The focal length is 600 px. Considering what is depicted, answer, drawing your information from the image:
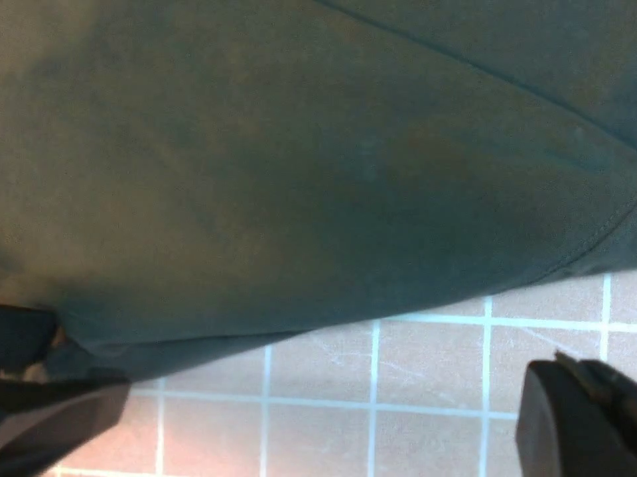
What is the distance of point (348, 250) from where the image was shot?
268 millimetres

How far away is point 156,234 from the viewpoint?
280 millimetres

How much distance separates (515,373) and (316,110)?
0.148 meters

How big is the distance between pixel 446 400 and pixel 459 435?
0.017m

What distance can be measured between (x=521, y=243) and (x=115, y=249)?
18.3 centimetres

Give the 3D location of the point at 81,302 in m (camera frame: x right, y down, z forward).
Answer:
(-0.109, 0.030, 0.285)

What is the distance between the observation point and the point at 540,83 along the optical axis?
0.257 m

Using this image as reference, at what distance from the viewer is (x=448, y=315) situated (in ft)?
0.884

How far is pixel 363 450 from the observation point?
0.271m

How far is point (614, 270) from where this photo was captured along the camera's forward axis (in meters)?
0.258

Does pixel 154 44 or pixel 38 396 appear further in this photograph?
pixel 154 44

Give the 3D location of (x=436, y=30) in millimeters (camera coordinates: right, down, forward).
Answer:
(52, -91, 263)

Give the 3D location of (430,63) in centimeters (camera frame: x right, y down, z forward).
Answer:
(4.9, -7.7, 26.4)

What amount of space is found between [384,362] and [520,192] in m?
0.097

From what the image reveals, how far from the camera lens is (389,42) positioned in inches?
10.49

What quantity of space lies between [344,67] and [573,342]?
15.9cm

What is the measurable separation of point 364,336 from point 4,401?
14.3 cm

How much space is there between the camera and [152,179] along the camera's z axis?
28.1 centimetres

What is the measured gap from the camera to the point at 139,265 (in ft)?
0.919
